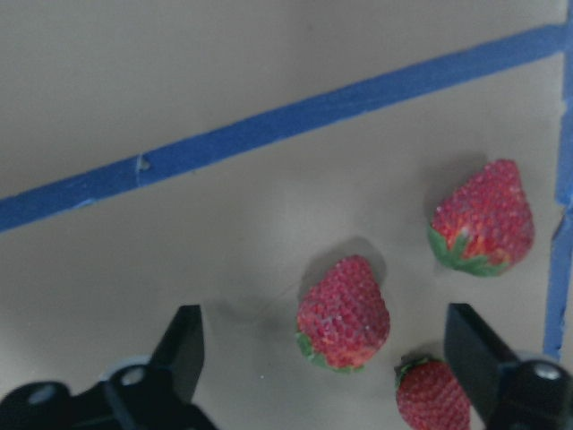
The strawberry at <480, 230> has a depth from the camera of 126 millimeters.
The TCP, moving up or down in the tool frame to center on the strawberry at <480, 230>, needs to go 40 millimeters up.
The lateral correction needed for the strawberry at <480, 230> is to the right.
